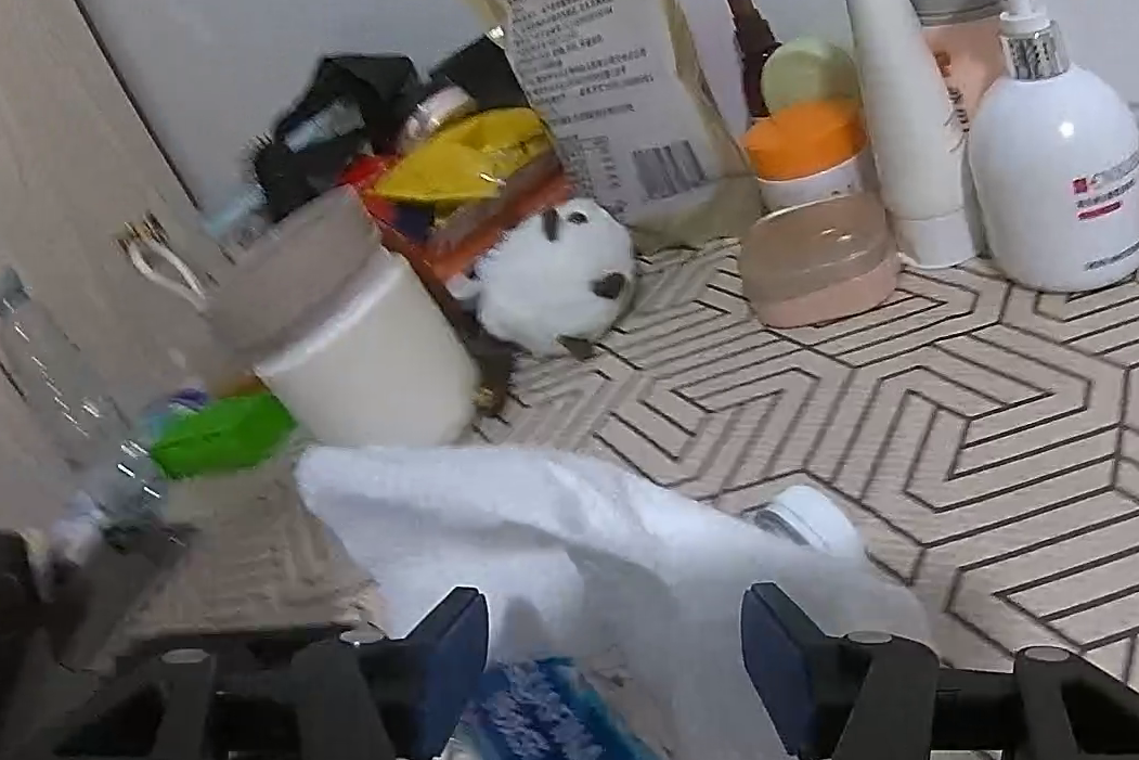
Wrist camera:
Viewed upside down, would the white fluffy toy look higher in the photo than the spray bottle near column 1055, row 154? yes
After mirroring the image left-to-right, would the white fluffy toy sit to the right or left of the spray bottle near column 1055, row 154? right
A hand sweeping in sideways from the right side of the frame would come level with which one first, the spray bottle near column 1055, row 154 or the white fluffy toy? the spray bottle
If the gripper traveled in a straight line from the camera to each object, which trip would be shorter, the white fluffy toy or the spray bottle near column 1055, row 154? the spray bottle
